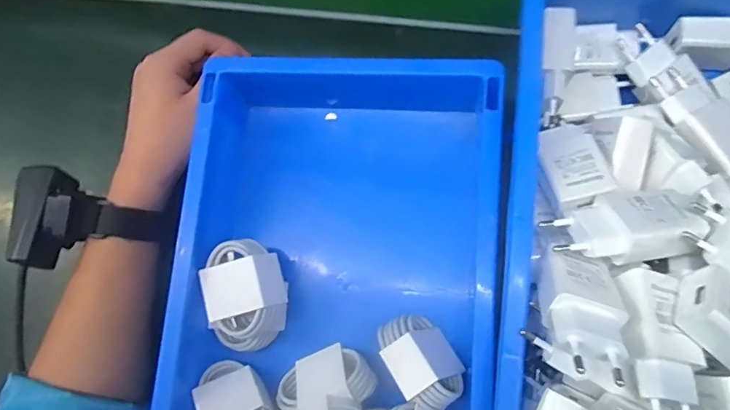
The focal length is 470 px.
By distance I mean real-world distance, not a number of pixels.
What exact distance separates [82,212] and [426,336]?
254mm

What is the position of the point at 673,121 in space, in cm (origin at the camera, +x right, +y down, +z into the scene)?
(20.6, -5.6, 30.0)

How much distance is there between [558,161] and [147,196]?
28.9 cm

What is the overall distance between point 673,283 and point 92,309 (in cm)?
37.0

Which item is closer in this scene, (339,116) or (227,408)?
(227,408)

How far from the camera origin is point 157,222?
35.9cm

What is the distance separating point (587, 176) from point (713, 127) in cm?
11.1

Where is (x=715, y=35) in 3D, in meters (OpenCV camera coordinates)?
(0.243, -0.117, 0.313)

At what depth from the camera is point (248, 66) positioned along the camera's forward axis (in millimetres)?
341

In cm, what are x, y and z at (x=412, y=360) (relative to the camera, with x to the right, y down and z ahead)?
(3.1, 9.9, 29.1)

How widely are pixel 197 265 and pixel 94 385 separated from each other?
0.400 ft

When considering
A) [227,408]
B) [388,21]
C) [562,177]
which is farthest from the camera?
[388,21]

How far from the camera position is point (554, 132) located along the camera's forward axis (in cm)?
29.8

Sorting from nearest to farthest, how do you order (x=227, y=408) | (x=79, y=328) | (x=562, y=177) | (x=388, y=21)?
(x=562, y=177), (x=227, y=408), (x=79, y=328), (x=388, y=21)

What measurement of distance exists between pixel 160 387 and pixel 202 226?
0.105m

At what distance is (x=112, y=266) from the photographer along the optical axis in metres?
0.337

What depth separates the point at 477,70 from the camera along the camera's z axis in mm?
312

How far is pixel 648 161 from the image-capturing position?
28.1 centimetres

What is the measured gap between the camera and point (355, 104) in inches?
15.02

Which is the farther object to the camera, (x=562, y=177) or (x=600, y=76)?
(x=600, y=76)

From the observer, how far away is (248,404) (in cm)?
30.2

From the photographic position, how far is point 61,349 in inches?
13.06
